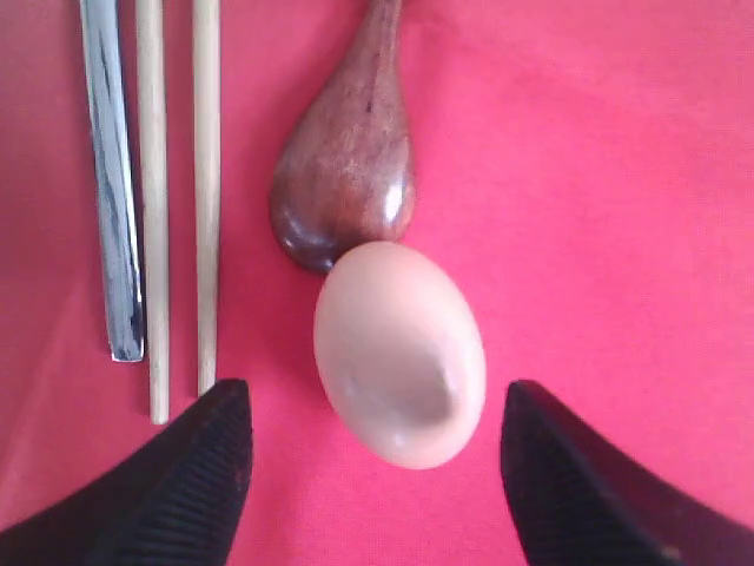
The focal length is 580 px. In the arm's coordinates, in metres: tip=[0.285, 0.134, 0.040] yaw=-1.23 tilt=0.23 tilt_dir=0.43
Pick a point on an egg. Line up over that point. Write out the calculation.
Egg: at (399, 351)
Where the gripper would land: (381, 398)
Gap right in the picture ≈ 0.004 m
Gap up in the picture ≈ 0.010 m
Picture right, in the arm's axes = (cos(yaw), sin(yaw)) = (cos(-1.23), sin(-1.23)) = (0.334, -0.942)
Picture up, in the arm's axes = (-sin(yaw), cos(yaw)) = (0.942, 0.334)
Move = gap right × picture right + gap up × picture up = 0.004 × (0.334, -0.942) + 0.010 × (0.942, 0.334) = (0.011, 0.000) m
New position = tip + move = (0.285, 0.134) + (0.011, 0.000) = (0.296, 0.134) m
Distance to move = √(0.011² + 0.000²) = 0.011 m
Already lined up (within 0.02 m)? 0.011 < 0.02, so yes
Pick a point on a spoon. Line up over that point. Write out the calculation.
Spoon: at (344, 177)
Where the gripper would land: (381, 398)
Gap right in the picture ≈ -0.011 m
Gap up in the picture ≈ 0.050 m
Picture right, in the arm's axes = (cos(yaw), sin(yaw)) = (cos(-1.23), sin(-1.23)) = (0.334, -0.942)
Picture up, in the arm's axes = (-sin(yaw), cos(yaw)) = (0.942, 0.334)
Move = gap right × picture right + gap up × picture up = -0.011 × (0.334, -0.942) + 0.050 × (0.942, 0.334) = (0.043, 0.027) m
New position = tip + move = (0.285, 0.134) + (0.043, 0.027) = (0.328, 0.161) m
Distance to move = √(0.043² + 0.027²) = 0.051 m
Already lined up (within 0.02 m)? 0.051 ≥ 0.02, so no
